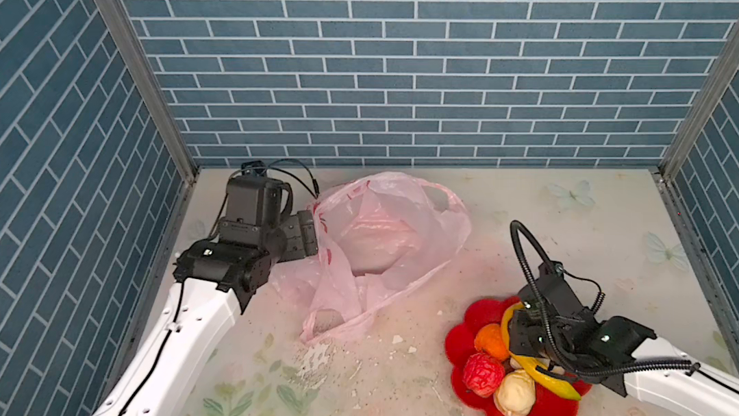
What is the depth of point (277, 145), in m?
1.218
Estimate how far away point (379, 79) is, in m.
1.069
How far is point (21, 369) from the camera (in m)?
0.731
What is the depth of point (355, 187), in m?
0.907
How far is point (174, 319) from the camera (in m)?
0.488
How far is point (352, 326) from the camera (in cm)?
85.8
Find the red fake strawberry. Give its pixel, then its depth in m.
(482, 372), 0.833 m
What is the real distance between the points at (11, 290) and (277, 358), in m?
0.415
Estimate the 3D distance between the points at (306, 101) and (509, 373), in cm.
70.7
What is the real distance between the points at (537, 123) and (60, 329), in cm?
100.9
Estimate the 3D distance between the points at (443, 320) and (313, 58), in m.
0.590
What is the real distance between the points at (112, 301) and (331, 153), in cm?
56.5
